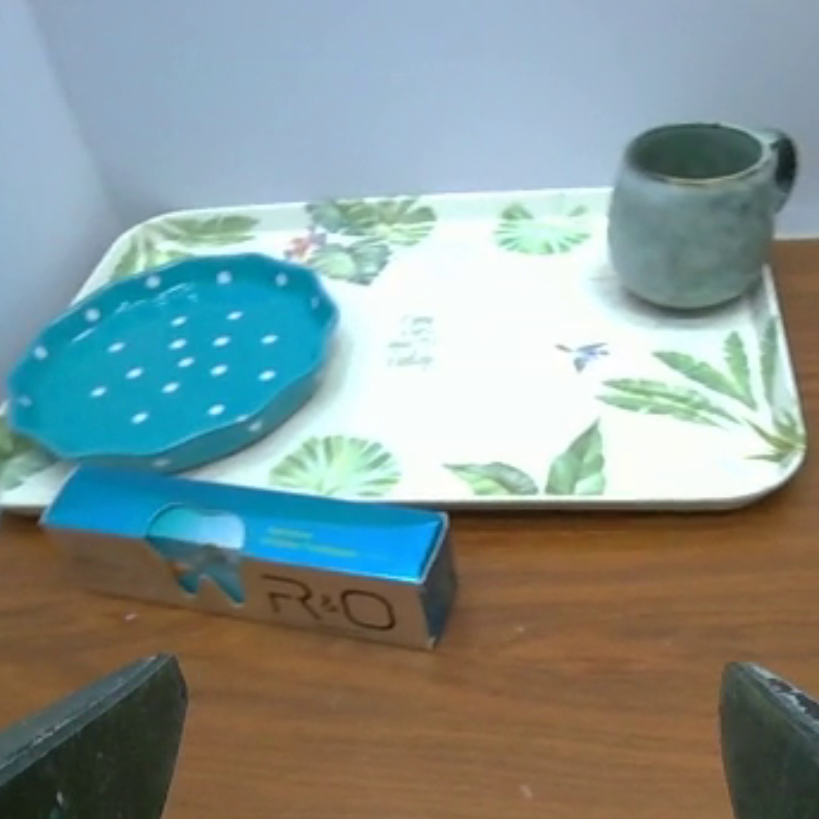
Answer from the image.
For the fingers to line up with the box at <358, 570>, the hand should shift 4.9cm to the left.
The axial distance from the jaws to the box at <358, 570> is 16.6cm.
